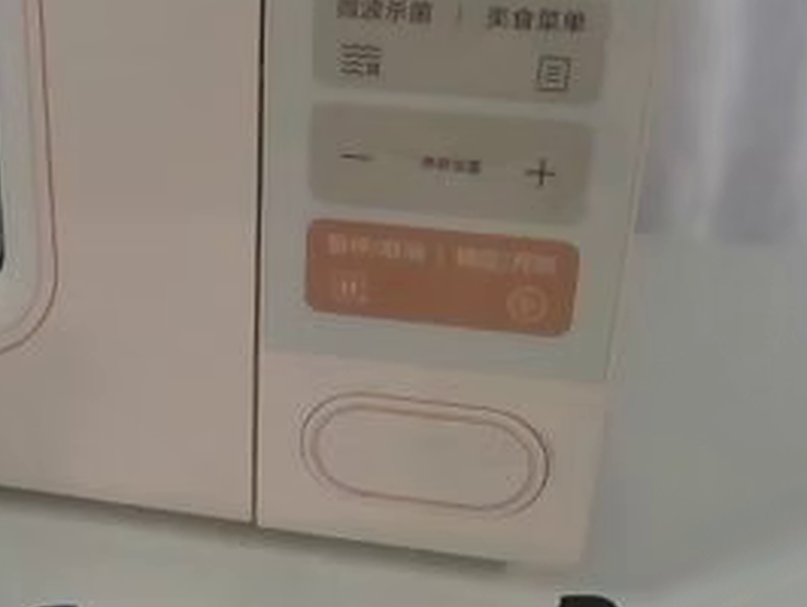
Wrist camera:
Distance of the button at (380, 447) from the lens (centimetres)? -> 27.8
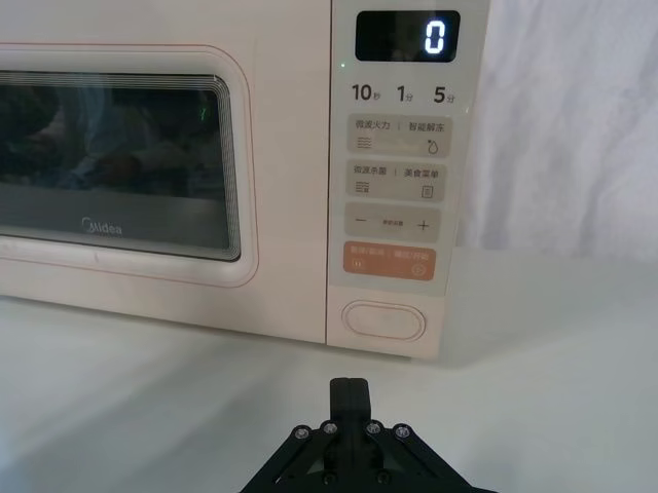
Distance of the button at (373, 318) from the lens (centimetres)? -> 27.7
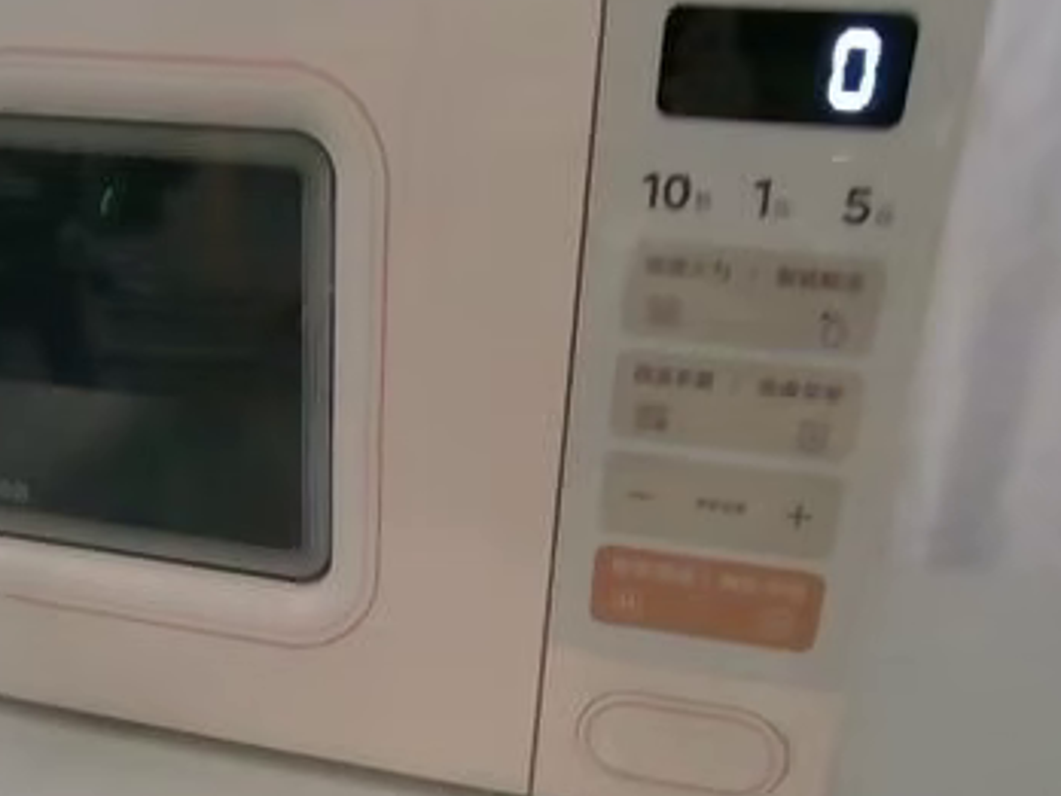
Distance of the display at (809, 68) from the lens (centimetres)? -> 25.1
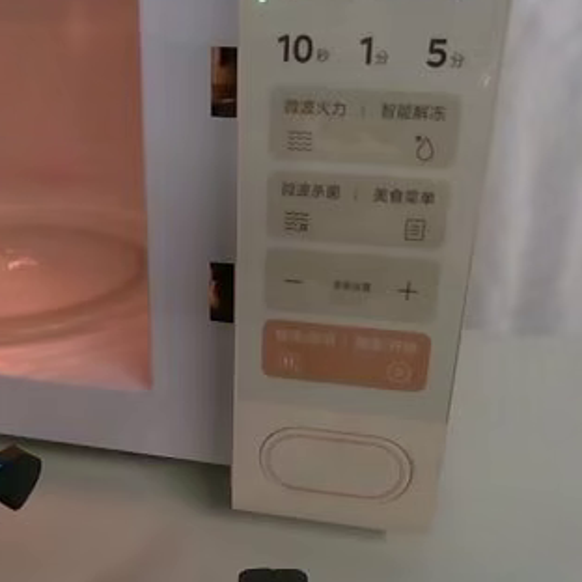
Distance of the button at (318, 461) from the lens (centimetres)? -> 27.7
